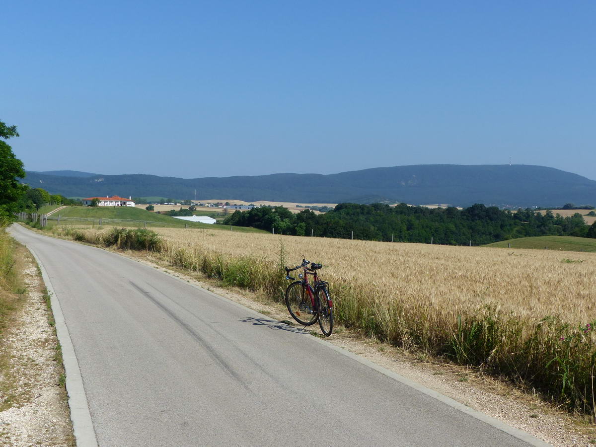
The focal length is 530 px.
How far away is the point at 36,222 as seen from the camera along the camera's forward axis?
6625cm

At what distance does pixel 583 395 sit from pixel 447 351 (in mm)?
2166

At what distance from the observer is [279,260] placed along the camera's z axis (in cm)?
1566

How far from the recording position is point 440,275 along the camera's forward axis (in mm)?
15562

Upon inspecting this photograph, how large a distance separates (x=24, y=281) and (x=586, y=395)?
1454cm

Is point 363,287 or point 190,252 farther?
point 190,252

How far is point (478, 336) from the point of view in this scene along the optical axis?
7.41 metres

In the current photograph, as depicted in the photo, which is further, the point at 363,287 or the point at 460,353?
the point at 363,287

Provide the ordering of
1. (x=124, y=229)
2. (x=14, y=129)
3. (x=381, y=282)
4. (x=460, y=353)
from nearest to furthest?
(x=460, y=353) → (x=381, y=282) → (x=124, y=229) → (x=14, y=129)

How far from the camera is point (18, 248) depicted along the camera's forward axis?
27.3m

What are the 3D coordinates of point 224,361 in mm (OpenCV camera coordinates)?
(-1010, 1907, 7328)

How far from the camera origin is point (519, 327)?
6.94 m

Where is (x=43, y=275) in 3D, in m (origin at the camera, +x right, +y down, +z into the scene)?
(-8.13, 1.68, 17.02)

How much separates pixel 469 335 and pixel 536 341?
1.04m

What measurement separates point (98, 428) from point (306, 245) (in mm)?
31879

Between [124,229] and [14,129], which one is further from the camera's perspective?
[14,129]

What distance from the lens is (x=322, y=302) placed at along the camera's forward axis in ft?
31.8

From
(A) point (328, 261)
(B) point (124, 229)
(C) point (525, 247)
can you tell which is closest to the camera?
(A) point (328, 261)

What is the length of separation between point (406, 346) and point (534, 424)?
3.00 metres

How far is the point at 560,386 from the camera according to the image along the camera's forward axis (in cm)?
611

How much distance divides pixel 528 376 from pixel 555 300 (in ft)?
14.2

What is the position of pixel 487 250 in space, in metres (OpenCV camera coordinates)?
(15.94, 2.24, 44.72)

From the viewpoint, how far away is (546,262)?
25.8 m
